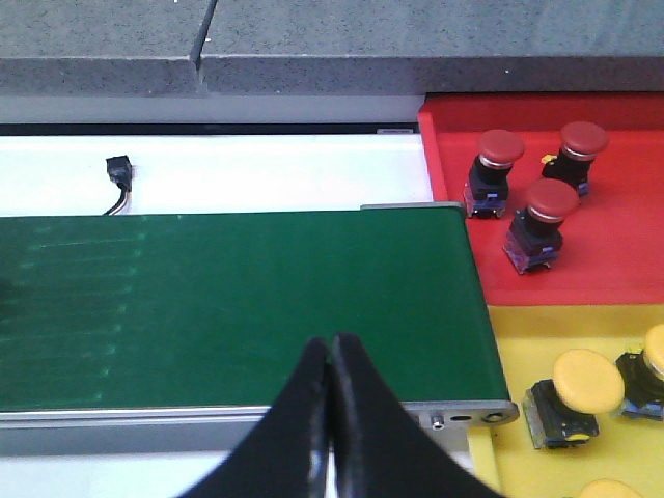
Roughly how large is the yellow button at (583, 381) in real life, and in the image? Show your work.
Actual span: about 3.7 cm
Opposite edges: (553, 381), (623, 381)
Apparent span = 623 - 553 = 70 px
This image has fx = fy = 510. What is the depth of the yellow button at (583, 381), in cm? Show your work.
Depth = focal length * actual span / apparent span = 510 * 3.7 / 70 = 27.0 cm
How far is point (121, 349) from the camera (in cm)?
31.2
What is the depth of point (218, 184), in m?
0.499
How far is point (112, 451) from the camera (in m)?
0.336
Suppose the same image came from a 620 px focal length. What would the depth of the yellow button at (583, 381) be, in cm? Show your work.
Depth = focal length * actual span / apparent span = 620 * 3.7 / 70 = 32.8 cm
